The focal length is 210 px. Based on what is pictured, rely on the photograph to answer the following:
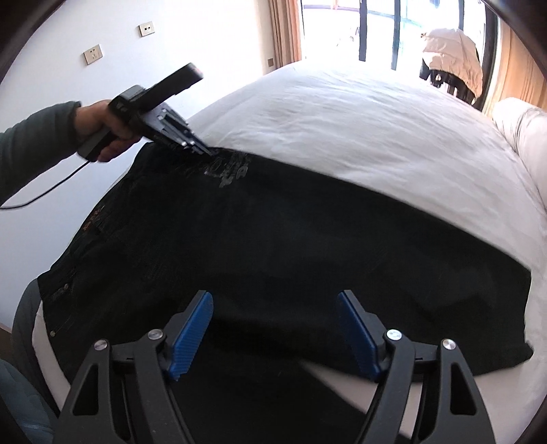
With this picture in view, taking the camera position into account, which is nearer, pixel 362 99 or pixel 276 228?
pixel 276 228

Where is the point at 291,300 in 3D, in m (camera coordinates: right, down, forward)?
(0.017, 0.059, 0.188)

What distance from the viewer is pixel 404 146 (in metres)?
0.317

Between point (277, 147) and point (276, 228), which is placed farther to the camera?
point (277, 147)

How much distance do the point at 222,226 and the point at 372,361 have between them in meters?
0.208

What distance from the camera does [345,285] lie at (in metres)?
0.194

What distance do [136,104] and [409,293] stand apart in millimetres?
404

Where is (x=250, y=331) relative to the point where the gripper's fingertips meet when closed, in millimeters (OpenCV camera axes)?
(-21, 49, 45)

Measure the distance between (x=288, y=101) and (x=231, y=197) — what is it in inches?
13.12

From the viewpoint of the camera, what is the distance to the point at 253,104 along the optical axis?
1.432 feet

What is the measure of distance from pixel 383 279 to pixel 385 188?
141mm

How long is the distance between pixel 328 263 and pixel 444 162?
34.0 cm

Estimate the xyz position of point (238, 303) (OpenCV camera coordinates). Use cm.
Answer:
(-3.2, 6.2, 18.6)

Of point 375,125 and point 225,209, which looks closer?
point 225,209

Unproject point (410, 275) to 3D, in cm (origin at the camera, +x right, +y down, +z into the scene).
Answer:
(15.1, 4.3, 19.3)

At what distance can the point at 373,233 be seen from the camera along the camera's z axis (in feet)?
0.739

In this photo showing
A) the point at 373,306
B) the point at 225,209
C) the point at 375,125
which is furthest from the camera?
the point at 375,125

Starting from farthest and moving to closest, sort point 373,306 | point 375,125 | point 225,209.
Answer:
point 375,125 → point 225,209 → point 373,306

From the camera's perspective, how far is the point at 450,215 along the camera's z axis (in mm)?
233

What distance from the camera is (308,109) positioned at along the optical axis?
0.399 metres

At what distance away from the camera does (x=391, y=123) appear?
1.180 feet

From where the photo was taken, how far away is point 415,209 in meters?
0.239

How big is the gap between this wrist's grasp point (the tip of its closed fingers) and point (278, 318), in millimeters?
63

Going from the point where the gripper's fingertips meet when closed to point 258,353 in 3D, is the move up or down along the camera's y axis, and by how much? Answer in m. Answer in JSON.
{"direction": "down", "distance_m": 0.070}

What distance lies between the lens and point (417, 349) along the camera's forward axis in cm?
6.1

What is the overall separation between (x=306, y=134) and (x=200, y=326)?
353 millimetres

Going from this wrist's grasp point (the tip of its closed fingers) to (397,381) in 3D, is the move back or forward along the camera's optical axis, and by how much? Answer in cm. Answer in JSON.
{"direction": "back", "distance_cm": 8.4}
